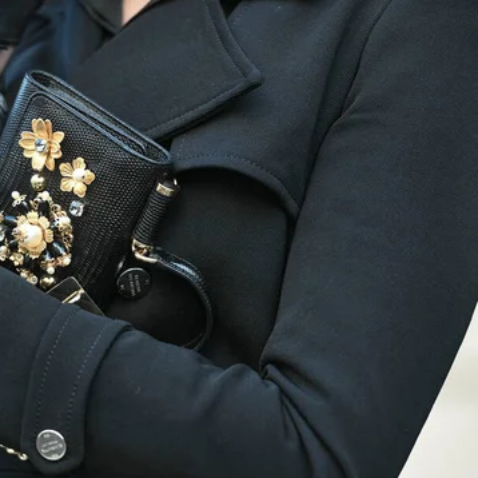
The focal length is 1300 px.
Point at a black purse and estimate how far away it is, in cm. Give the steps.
Position in the image: (76, 196)
Endpoints: (20, 87), (194, 343)
Size in the image = sqrt((194 - 20)^2 + (343 - 87)^2) = 310 px
Physical size: about 22.8 cm
Distance from the camera = focal length * physical size / size in the image = 1300 * 22.8 / 310 = 95.6 cm
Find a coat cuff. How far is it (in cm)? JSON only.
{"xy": [11, 363], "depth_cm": 88.4}
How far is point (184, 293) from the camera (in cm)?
95.9
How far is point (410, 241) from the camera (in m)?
0.87
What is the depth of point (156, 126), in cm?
97.8
